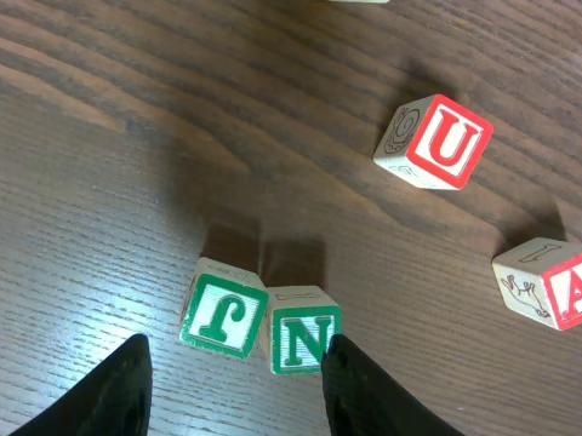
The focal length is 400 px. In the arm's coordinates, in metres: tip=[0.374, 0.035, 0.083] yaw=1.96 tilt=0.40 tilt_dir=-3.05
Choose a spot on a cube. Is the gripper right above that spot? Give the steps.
Cube: pixel (558, 285)
Going straight down, the gripper lands at: (212, 292)
Error right in the image ≈ 0.153 m
Error up in the image ≈ 0.000 m
Image right, in the arm's axes = (cos(yaw), sin(yaw)) = (cos(1.96), sin(1.96)) = (-0.379, 0.925)
Image up, in the arm's axes = (-sin(yaw), cos(yaw)) = (-0.925, -0.379)
Move = error right · image right + error up · image up = 0.153 · (-0.379, 0.925) + 0.000 · (-0.925, -0.379) = (-0.058, 0.142) m
New position = tip + move = (0.374, 0.035) + (-0.058, 0.142) = (0.316, 0.177) m
Distance to move = √((-0.058)² + 0.142²) = 0.153 m
Lined up (within 0.02 m)? 0.153 ≥ 0.02, so no
